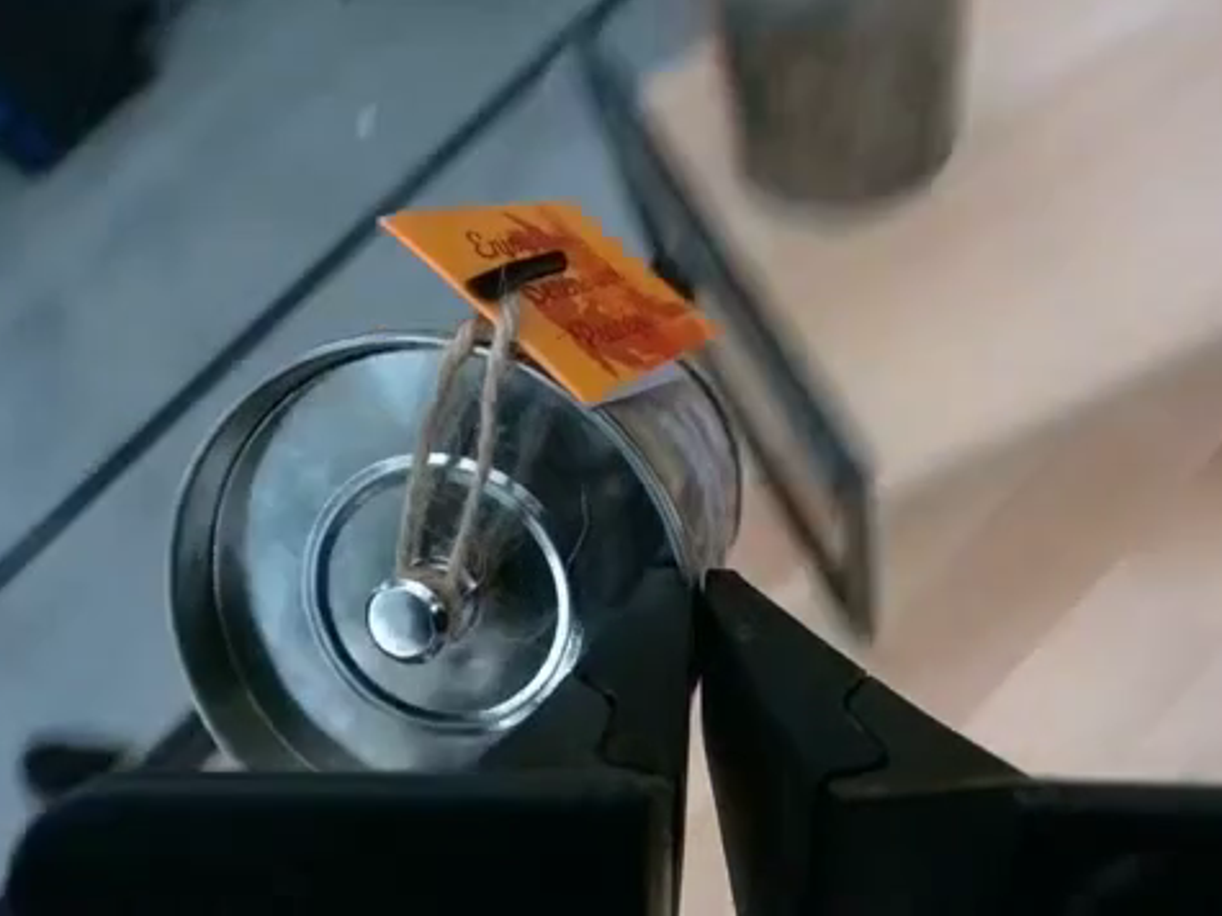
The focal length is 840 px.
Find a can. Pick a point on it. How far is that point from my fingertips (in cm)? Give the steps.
Where the fingertips would meet: pixel (686, 607), depth ≈ 11.0 cm
Can: pixel (340, 683), depth ≈ 13.2 cm
Forward = object depth - fingertip depth = 13.2 - 11.0 = 2.2 cm
Right of the fingertips ≈ -5.3 cm
Down from the fingertips ≈ 1.6 cm
Straight-line distance = √(forward² + right² + down²) = √(2.2² + (-5.3)² + 1.6²) = 6.0 cm
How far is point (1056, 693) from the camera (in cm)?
33.6
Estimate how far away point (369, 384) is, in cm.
12.5
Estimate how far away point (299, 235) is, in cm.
189.5
